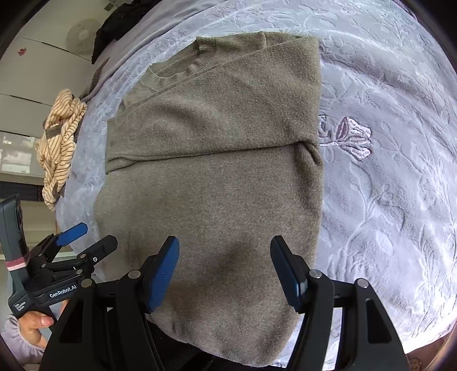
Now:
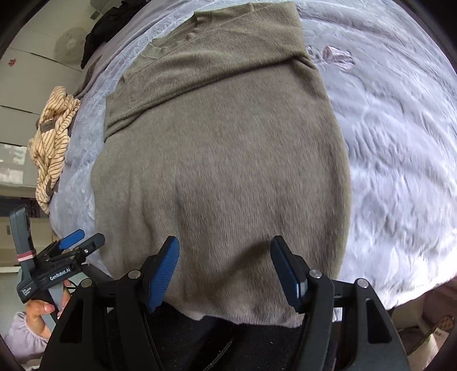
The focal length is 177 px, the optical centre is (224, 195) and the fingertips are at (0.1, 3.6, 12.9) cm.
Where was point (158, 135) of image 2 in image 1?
[152, 203]
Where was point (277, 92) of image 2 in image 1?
[267, 195]
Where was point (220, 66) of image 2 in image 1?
[213, 139]
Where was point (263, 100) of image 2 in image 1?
[251, 203]
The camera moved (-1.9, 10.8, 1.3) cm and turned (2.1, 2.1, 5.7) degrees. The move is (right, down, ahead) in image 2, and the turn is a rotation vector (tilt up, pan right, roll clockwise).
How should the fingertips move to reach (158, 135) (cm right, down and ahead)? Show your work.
Same point in image 1: (152, 203)
Lens distortion: too large to triangulate
Depth by eye ≈ 20.2 cm
Right of the camera ≈ -8.4 cm
Down from the camera ≈ -7.5 cm
Offset = (right, down, depth) - fingertips = (-8.4, -7.5, 20.2) - (0.1, 3.6, 12.9) = (-8.5, -11.1, 7.3) cm
Between the fingers? no
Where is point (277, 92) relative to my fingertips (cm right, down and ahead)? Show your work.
Same point in image 1: (267, 195)
Lens distortion: too large to triangulate
Depth by eye ≈ 15.2 cm
Right of the camera ≈ 5.4 cm
Down from the camera ≈ -10.5 cm
Offset = (right, down, depth) - fingertips = (5.4, -10.5, 15.2) - (0.1, 3.6, 12.9) = (5.3, -14.1, 2.3) cm
Between the fingers? no
